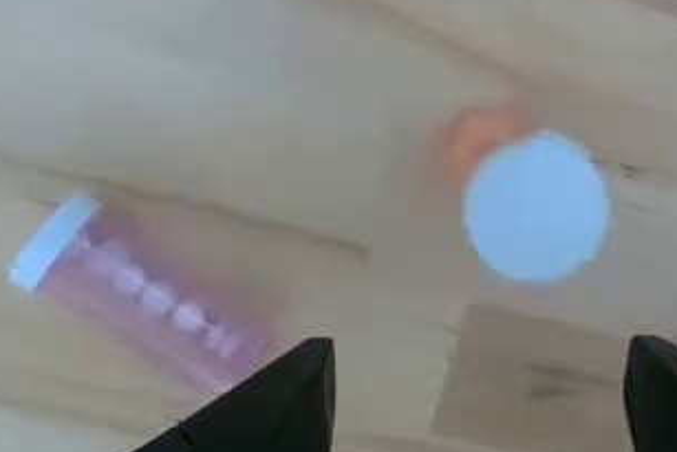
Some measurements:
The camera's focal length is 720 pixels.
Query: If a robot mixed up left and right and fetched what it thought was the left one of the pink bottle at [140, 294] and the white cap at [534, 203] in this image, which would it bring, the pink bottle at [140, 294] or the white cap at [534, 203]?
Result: the white cap
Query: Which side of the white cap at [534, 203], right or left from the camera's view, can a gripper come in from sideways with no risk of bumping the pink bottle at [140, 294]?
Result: right
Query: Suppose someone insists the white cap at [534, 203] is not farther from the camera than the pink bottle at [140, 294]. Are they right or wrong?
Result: right
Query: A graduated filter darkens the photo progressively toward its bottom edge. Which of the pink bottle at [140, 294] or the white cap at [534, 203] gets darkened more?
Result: the pink bottle
